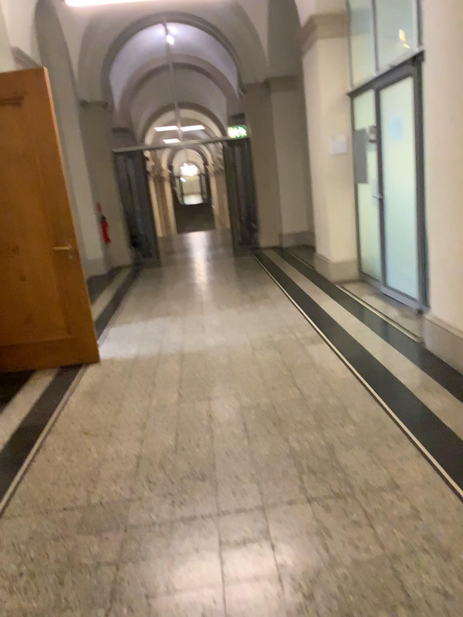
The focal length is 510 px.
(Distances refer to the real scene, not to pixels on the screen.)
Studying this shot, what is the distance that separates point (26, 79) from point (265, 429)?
3176mm

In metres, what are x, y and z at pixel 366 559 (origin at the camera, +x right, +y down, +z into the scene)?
(0.49, 0.92, 1.87)

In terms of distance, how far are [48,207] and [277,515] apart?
3.06m

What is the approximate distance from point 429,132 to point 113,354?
121 inches

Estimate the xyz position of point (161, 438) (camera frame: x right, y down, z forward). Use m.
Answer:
(-0.41, 0.76, 2.94)

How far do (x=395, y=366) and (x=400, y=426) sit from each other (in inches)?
34.5

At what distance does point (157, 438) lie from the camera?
2.94 metres

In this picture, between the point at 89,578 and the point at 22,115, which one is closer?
the point at 89,578

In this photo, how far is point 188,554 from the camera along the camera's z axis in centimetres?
200

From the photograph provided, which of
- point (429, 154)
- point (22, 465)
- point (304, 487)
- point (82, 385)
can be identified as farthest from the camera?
point (82, 385)

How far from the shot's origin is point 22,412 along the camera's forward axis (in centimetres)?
355

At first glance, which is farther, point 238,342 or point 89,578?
point 238,342

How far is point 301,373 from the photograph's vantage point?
367 cm

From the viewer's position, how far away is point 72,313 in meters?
4.30

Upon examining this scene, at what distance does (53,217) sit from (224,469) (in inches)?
103

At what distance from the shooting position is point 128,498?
7.86 feet

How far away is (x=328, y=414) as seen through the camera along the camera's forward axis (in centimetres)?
301

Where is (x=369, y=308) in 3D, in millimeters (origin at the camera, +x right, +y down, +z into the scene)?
(1327, 18, 4984)

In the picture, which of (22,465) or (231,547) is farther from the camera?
(22,465)

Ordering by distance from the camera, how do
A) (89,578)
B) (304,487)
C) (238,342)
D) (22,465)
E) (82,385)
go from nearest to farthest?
(89,578) → (304,487) → (22,465) → (82,385) → (238,342)

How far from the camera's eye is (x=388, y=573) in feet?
5.90

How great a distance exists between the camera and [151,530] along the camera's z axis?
2.16 meters

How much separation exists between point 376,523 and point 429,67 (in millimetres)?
2737
